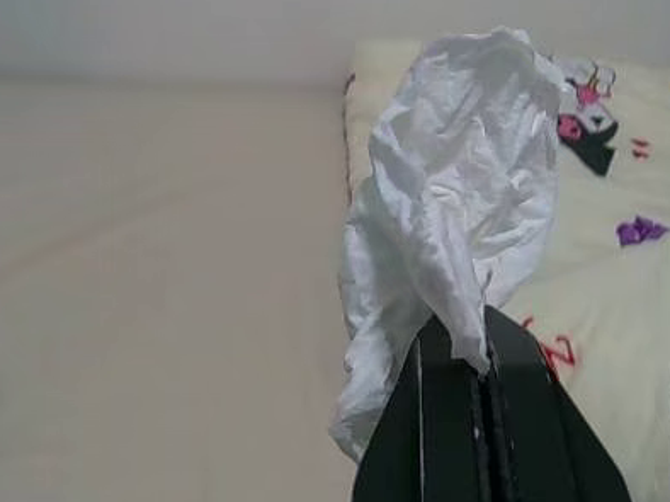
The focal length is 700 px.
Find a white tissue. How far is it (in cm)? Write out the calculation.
Pixel: (441, 152)
Edges: (347, 220), (531, 271)
Size in the image = √((531 - 347)² + (271 - 220)²) = 191 px
Actual size ≈ 3.4 cm
Depth = focal length × actual size / size in the image = 700 × 3.4 / 191 = 12.5 cm
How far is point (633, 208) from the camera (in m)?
0.776
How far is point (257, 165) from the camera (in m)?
0.841
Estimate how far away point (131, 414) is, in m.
0.539
